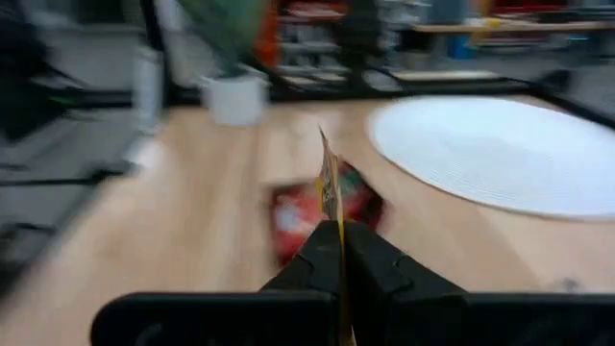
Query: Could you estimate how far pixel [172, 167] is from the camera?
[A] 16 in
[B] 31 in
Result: A
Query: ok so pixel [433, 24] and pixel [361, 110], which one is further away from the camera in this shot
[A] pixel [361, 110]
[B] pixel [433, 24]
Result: B
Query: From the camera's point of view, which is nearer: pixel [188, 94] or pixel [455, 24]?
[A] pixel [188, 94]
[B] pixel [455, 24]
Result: A
